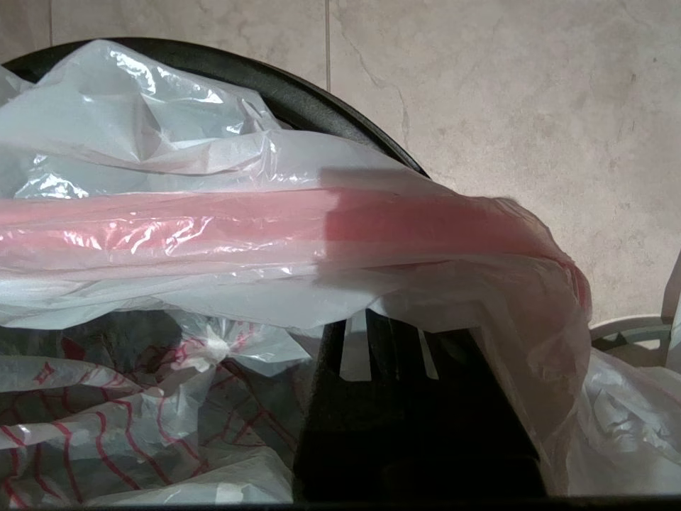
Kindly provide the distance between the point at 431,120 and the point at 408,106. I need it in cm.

2.3 cm

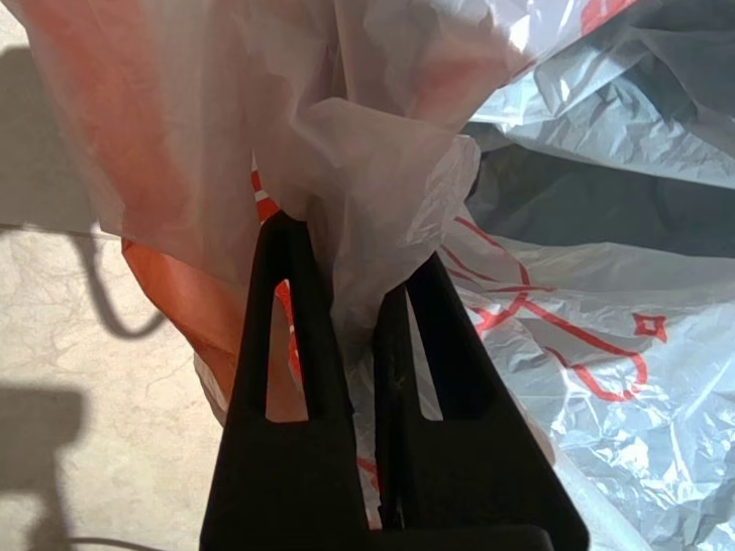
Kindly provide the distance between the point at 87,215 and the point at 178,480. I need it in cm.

21.3 cm

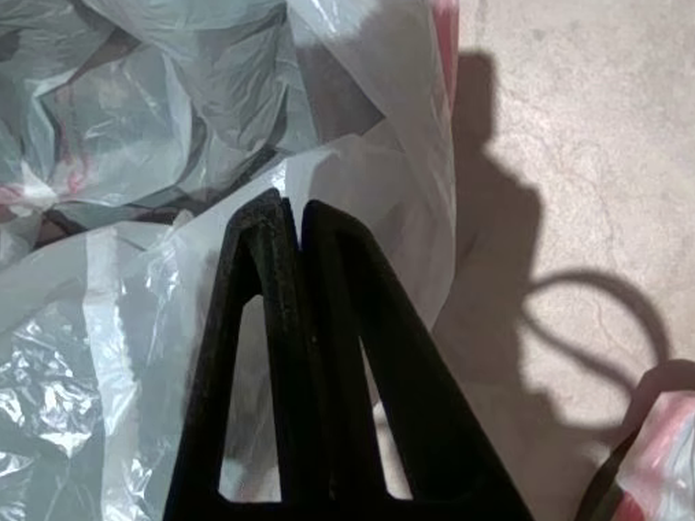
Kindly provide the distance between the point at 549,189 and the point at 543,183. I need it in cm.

0.5 cm

